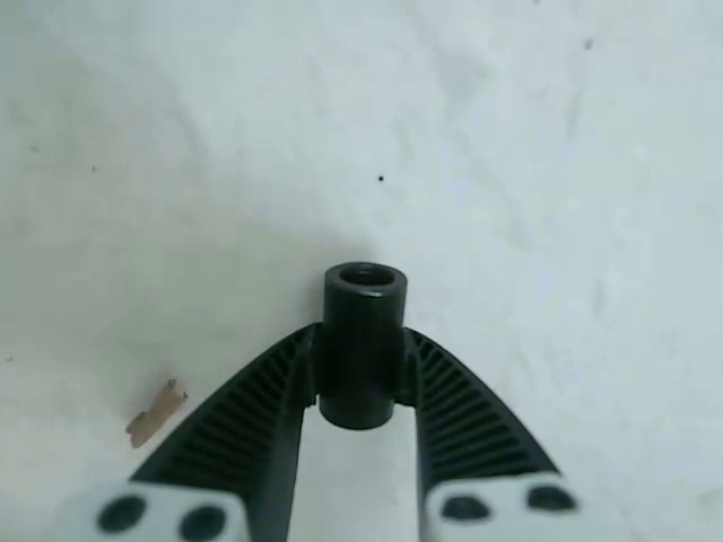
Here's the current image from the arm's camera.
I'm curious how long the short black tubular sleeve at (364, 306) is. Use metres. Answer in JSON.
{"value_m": 0.040}

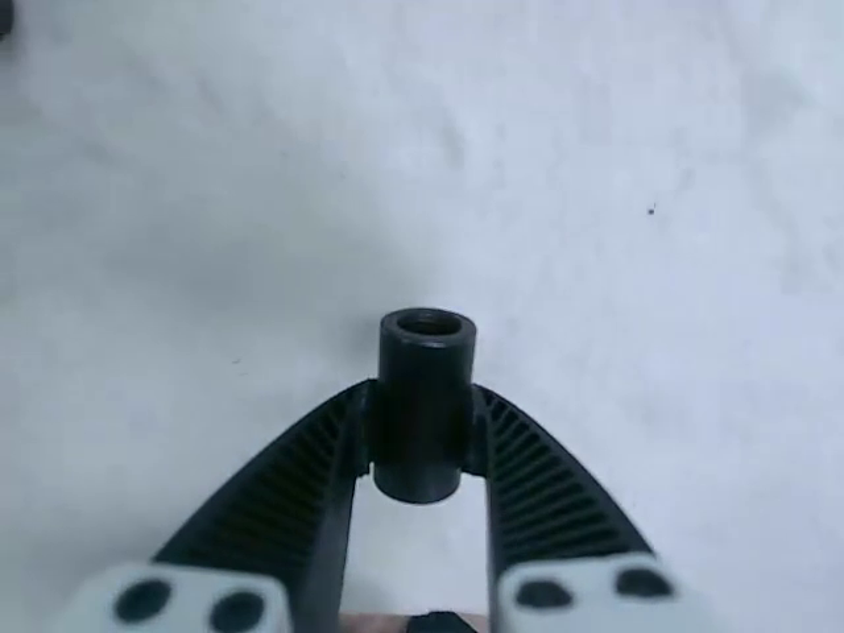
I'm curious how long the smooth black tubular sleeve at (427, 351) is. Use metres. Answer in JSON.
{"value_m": 0.041}

